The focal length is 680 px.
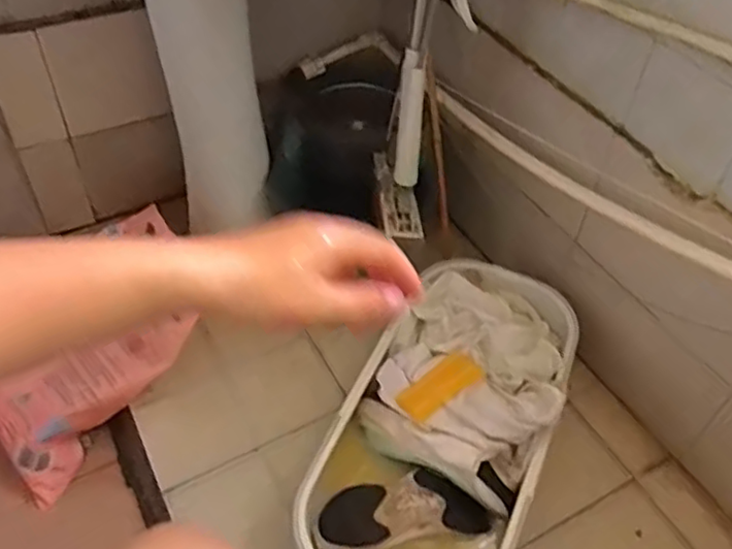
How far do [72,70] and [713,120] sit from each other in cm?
91.0

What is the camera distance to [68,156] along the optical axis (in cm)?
116.5

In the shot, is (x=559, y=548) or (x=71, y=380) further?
(x=71, y=380)

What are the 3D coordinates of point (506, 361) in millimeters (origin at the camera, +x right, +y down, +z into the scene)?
(193, 119, 936)

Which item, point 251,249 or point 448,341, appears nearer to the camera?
point 251,249

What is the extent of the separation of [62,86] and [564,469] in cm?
95.3

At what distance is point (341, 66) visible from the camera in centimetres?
123.6

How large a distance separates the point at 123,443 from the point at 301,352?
0.303m

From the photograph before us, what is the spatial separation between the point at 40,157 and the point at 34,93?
0.147m

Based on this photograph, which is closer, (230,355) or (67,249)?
(67,249)

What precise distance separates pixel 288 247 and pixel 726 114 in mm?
588

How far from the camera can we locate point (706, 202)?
796 millimetres

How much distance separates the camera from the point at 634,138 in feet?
2.837

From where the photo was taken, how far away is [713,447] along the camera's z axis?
0.916m

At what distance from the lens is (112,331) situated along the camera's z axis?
34.4 centimetres

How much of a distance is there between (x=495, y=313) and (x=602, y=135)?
281mm

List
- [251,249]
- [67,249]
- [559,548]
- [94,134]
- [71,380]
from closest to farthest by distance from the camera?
[67,249] → [251,249] → [559,548] → [71,380] → [94,134]

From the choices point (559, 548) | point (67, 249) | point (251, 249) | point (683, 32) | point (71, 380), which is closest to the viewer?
point (67, 249)

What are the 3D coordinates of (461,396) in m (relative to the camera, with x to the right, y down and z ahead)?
(0.121, 0.155, 0.865)

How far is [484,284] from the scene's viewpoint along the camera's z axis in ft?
3.511

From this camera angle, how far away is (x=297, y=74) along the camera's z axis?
1.208m

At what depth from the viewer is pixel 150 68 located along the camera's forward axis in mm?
1103

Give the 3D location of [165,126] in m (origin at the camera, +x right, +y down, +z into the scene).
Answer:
(-0.350, -0.258, 1.192)
